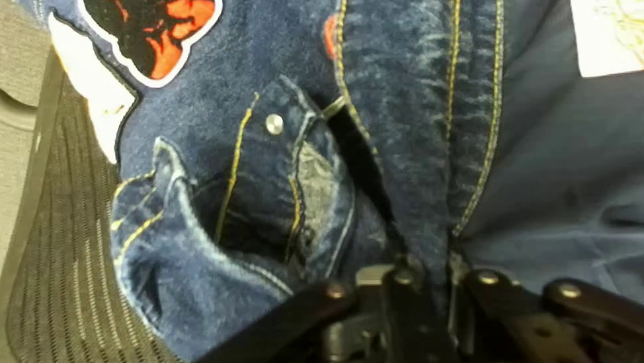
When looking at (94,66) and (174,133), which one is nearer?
(174,133)

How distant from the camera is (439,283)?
14.1 centimetres

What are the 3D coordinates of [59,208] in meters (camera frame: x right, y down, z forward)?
(-0.185, 0.019, 0.344)

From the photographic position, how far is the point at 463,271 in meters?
0.134

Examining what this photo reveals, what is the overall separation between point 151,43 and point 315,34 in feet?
0.328

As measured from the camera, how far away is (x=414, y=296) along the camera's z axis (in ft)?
0.388

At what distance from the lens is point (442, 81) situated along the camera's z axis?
172 millimetres

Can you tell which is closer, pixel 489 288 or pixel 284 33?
pixel 489 288

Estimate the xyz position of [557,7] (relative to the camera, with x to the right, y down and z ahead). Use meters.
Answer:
(0.096, -0.071, 0.200)

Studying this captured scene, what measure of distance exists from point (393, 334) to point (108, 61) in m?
0.268

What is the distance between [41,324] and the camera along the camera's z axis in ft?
0.985

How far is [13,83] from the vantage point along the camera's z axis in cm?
109.6

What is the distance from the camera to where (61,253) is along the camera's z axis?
1.069 ft

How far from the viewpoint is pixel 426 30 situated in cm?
17.5

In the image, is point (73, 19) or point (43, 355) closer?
point (43, 355)

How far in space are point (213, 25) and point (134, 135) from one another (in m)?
0.075

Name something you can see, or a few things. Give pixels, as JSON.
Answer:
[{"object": "paper tag", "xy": [641, 16]}]

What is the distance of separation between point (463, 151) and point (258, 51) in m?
0.134
